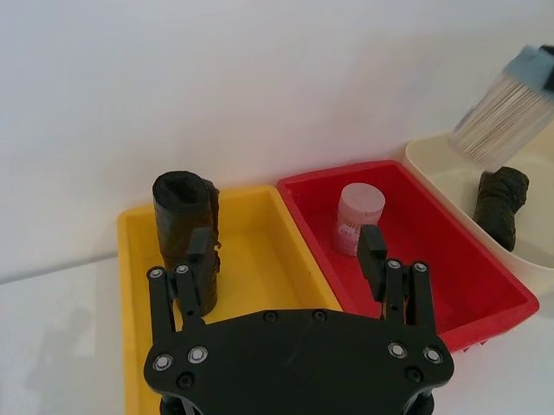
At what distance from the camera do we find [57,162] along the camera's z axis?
0.310m

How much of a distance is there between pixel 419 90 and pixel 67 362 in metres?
0.509

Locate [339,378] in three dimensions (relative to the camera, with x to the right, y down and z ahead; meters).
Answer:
(0.019, 0.051, 0.101)

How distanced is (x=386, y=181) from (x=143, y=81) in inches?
13.84

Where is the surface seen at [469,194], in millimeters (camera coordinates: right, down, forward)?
(323, -25, 565)

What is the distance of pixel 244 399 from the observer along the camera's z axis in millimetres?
97

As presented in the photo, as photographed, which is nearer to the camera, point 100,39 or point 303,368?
point 303,368

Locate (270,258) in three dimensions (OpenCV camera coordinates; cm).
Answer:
(-0.7, 6.2, 43.0)

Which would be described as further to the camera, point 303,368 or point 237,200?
point 237,200

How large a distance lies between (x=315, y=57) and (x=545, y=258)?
42.6cm

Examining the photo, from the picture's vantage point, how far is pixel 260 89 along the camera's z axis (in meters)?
0.343

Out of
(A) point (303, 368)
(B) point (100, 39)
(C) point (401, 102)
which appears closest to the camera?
(A) point (303, 368)

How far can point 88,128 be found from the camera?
29.9cm

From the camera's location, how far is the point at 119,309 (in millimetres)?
366

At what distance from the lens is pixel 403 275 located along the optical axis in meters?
0.150

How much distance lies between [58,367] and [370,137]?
441 mm

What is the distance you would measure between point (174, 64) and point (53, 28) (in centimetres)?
8.8

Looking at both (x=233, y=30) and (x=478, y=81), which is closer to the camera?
(x=233, y=30)

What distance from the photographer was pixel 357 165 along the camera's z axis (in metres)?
0.481

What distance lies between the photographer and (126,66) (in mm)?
275

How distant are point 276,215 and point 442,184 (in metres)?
0.331

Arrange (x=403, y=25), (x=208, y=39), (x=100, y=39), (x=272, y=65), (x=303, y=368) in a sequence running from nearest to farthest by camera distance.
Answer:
(x=303, y=368) → (x=100, y=39) → (x=208, y=39) → (x=272, y=65) → (x=403, y=25)

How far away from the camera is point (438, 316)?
15.23 inches
